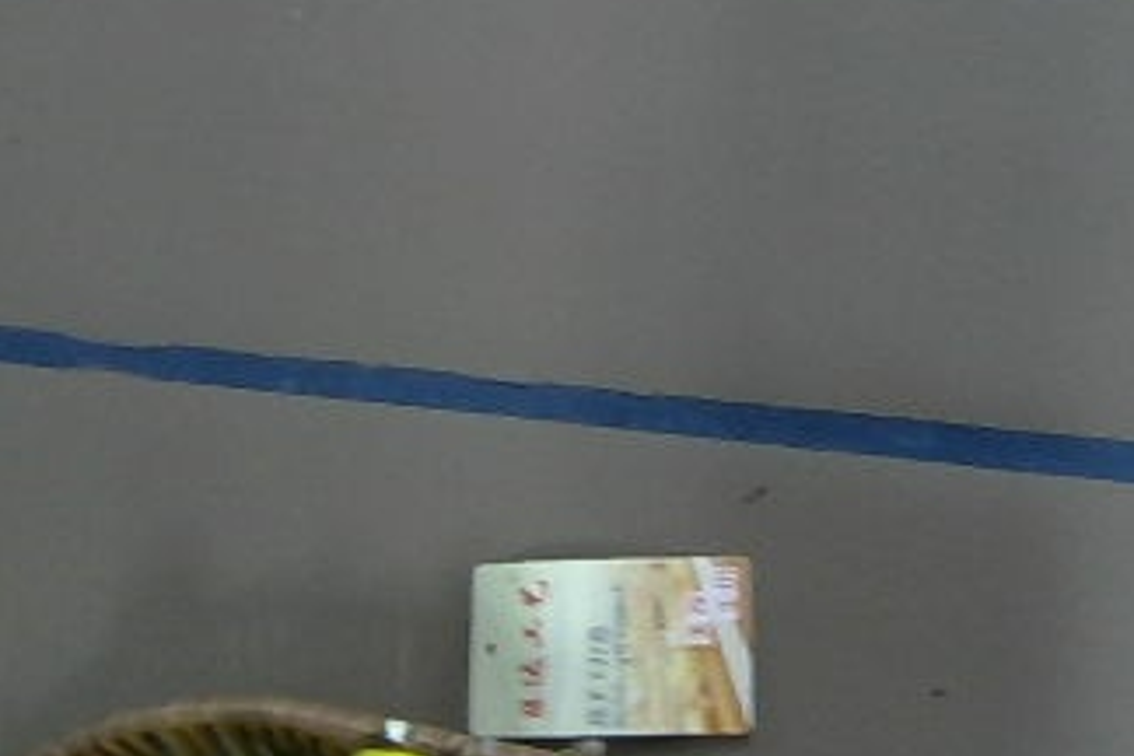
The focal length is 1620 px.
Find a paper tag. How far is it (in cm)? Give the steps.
Pixel: (586, 645)
Edges: (472, 650), (752, 644)
Span in pixels = √((752 − 472)² + (650 − 644)²) = 280 px
Actual span ≈ 7.2 cm
Distance from the camera = focal length × actual span ÷ span in pixels = 1620 × 7.2 ÷ 280 = 41.7 cm
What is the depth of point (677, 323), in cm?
41.5
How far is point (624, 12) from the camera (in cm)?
42.8
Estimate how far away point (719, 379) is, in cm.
41.1
